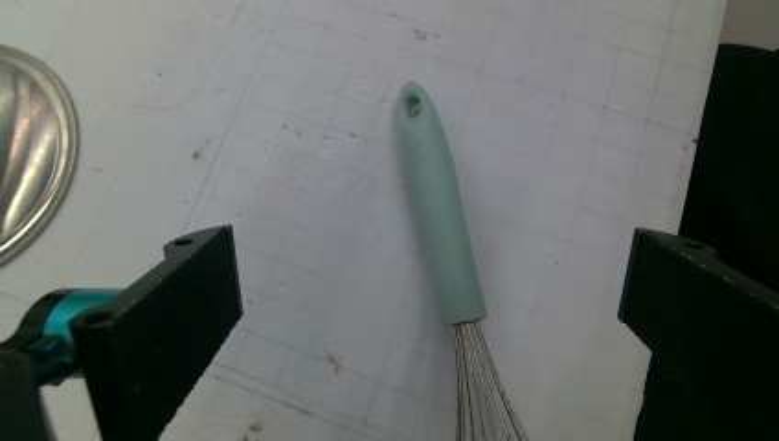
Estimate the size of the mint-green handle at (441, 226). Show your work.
Real size ≈ 12.4 cm
Edges: (410, 82), (463, 321)
Size in the image = sqrt((463 - 410)^2 + (321 - 82)^2) = 245 px
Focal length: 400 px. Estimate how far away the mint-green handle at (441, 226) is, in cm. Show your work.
Depth = focal length * real size / size in the image = 400 * 12.4 / 245 = 20.2 cm
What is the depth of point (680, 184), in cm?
21.1
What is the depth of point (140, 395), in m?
0.06
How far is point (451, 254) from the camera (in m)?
0.18
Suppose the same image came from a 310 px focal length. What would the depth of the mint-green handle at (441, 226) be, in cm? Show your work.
Depth = focal length * real size / size in the image = 310 * 12.4 / 245 = 15.7 cm
